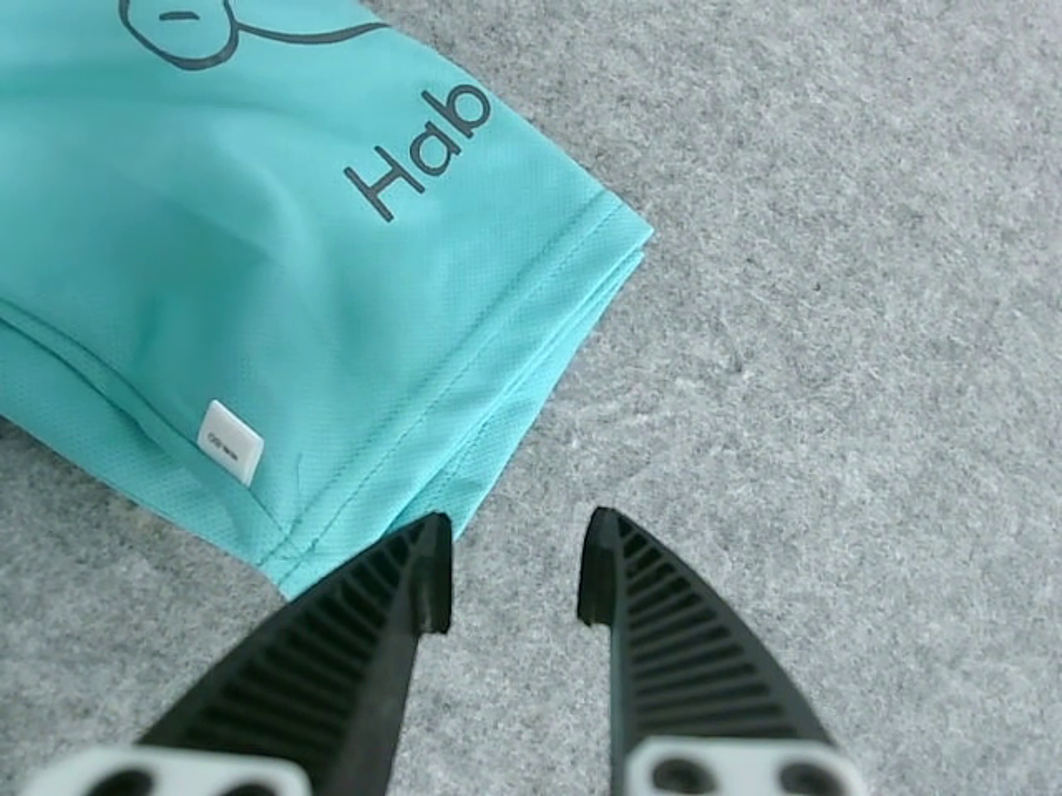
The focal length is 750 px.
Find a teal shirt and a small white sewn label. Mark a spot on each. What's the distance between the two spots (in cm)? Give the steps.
Teal shirt: at (307, 277), depth ≈ 19.3 cm
Small white sewn label: at (229, 440), depth ≈ 17.8 cm
Offset in the image plane ≈ 4.3 cm
Depth offset = 19.3 − 17.8 = 1.5 cm
Total distance = √(offset in the image plane² + depth offset²) = √(4.3² + 1.5²) = 4.6 cm
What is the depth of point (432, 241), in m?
0.20
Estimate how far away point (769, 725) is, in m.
0.08
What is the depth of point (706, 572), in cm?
22.9
